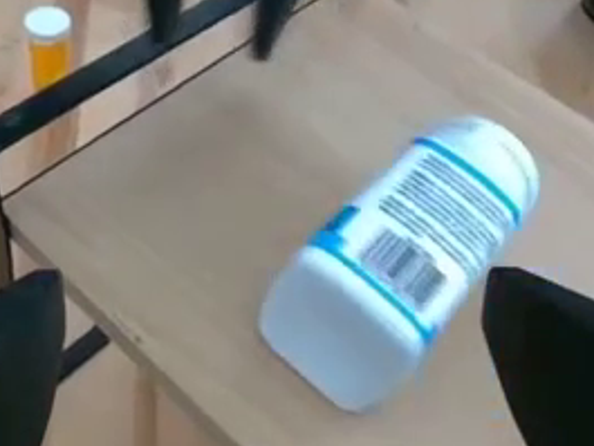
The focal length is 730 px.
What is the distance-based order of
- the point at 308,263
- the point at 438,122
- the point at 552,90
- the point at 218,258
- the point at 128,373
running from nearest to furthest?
the point at 308,263
the point at 218,258
the point at 438,122
the point at 128,373
the point at 552,90

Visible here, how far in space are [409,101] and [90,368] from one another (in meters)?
0.194

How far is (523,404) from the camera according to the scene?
0.101 metres

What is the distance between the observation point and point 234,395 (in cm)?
19.8

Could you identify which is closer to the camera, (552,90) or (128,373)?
(128,373)

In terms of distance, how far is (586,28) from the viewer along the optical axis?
0.590m

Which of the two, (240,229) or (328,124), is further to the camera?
(328,124)

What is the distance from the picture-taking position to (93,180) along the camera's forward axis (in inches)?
9.05

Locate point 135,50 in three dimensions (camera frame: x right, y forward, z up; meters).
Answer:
(-0.051, 0.221, 0.055)

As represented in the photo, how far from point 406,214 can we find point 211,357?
0.220 feet

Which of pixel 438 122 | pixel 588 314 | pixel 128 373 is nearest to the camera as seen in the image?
pixel 588 314

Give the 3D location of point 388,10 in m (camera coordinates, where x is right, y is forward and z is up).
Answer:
(0.039, 0.314, 0.092)

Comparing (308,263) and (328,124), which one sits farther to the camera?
(328,124)

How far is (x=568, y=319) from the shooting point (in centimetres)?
9.1

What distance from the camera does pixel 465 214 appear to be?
189mm

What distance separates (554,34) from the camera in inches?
22.77

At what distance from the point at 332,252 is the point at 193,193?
0.075 m

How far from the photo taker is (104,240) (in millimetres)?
218

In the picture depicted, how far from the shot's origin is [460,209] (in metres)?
0.189

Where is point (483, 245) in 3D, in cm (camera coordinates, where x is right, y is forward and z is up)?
(4.6, 19.0, -0.5)

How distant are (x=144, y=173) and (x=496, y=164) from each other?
10.9 cm

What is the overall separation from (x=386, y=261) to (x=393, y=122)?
108mm
